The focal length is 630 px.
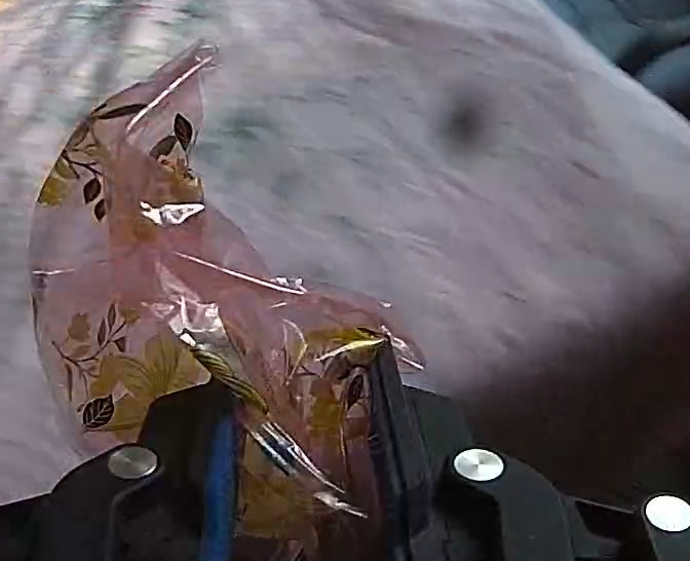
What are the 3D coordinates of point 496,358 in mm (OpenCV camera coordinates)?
(49, 26, 200)

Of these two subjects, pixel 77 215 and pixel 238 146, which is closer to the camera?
pixel 77 215

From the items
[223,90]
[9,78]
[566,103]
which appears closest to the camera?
[566,103]

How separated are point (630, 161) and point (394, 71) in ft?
0.407

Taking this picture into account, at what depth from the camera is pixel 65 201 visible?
5.21 inches

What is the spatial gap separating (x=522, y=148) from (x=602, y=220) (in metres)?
0.047

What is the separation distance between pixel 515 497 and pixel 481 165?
7.45 inches

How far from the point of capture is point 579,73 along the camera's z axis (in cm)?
26.3

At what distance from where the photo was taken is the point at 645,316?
20.6 centimetres

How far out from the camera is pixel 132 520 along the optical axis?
7.3 cm

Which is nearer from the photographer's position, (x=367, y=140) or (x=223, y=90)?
(x=367, y=140)

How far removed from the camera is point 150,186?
0.133m

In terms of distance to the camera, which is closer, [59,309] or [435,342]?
[59,309]

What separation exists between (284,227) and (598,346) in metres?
0.125

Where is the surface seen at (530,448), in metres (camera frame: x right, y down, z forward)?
(0.065, 0.060, 0.211)

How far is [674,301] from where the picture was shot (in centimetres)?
20.8

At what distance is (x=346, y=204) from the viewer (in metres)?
0.246

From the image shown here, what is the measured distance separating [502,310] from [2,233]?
0.222 meters

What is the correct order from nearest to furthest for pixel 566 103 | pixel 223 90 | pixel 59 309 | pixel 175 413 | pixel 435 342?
pixel 175 413 → pixel 59 309 → pixel 435 342 → pixel 566 103 → pixel 223 90

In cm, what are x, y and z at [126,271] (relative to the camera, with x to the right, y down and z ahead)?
(-4.6, -0.1, 12.8)

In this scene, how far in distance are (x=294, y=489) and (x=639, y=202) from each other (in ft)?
0.577

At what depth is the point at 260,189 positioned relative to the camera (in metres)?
0.261

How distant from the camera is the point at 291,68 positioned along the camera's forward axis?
31.4 centimetres
